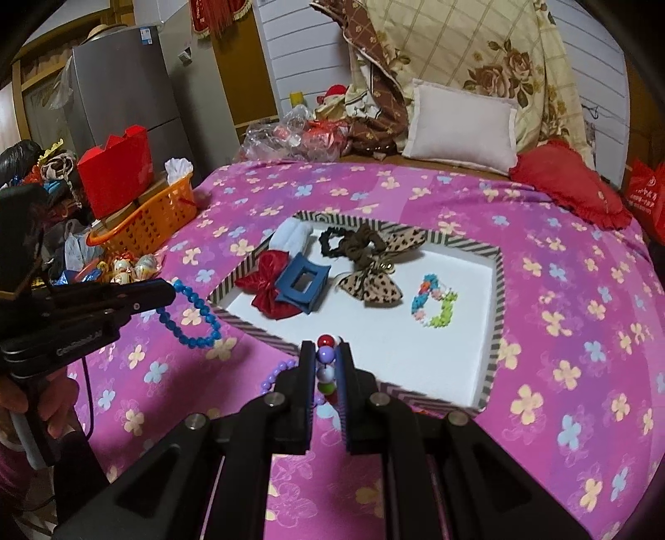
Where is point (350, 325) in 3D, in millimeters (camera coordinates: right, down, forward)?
(33, 46, 279)

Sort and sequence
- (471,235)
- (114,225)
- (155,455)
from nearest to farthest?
(155,455) < (471,235) < (114,225)

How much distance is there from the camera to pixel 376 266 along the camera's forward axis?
31.3 cm

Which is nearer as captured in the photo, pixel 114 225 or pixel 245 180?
pixel 114 225

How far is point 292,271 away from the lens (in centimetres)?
30.5

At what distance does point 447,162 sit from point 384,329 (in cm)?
70.2

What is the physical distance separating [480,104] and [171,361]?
1.12m

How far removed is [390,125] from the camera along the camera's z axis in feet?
2.41

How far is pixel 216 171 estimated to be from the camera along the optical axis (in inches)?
31.54

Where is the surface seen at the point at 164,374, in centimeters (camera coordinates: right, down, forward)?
(-20.2, 11.7, 26.9)

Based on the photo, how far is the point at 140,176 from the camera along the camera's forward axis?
0.46 metres

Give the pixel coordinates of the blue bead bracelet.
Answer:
(191, 316)

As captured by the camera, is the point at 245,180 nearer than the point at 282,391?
No

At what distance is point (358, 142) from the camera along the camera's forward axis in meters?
0.80

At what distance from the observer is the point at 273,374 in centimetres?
25.1

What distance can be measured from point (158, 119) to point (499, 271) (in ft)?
5.14

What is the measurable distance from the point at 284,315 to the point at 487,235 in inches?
13.62

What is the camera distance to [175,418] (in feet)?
0.73
